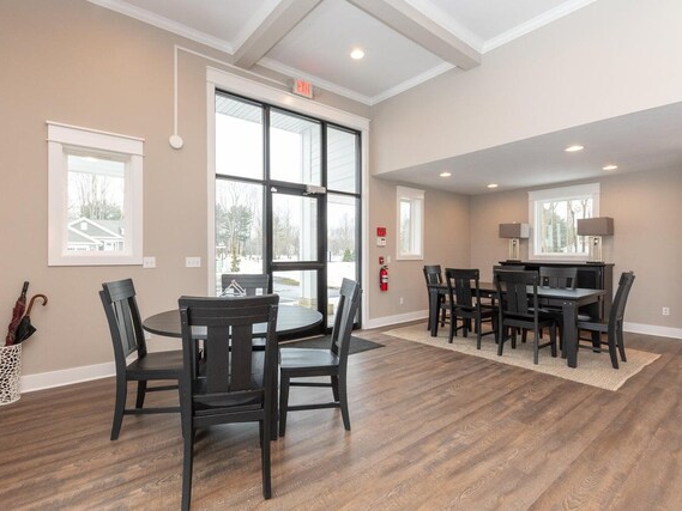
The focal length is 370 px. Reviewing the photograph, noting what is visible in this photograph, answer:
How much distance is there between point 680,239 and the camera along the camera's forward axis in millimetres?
5211

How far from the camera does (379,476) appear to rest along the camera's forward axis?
1970 mm

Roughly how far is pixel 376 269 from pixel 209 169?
3.03 meters

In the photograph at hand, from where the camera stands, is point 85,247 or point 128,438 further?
point 85,247

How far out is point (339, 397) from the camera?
2486mm

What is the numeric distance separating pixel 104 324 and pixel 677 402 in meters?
4.99

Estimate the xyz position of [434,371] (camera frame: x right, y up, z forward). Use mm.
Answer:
(946, -1176, 3712)

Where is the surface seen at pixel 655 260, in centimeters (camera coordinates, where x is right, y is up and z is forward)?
(463, -7, 542)

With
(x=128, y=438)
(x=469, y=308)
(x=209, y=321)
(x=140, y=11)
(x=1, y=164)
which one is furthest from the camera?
(x=469, y=308)

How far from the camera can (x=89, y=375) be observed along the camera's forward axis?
11.3 feet

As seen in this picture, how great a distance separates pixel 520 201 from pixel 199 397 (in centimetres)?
684

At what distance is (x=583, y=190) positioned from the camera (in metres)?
6.14

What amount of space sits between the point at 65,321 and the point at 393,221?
4650mm

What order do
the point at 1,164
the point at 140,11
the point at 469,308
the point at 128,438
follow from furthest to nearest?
the point at 469,308 → the point at 140,11 → the point at 1,164 → the point at 128,438

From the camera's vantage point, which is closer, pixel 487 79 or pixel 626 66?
pixel 626 66

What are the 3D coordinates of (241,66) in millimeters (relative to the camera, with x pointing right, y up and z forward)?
(-1186, 2258, 4373)

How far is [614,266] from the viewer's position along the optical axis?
577cm

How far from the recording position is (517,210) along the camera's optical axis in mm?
7021

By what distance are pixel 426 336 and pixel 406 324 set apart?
36.4 inches

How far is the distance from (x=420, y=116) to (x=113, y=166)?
3.86 meters

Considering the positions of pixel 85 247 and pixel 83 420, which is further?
pixel 85 247

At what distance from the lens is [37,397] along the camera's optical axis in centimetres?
301

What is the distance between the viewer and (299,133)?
5163 millimetres
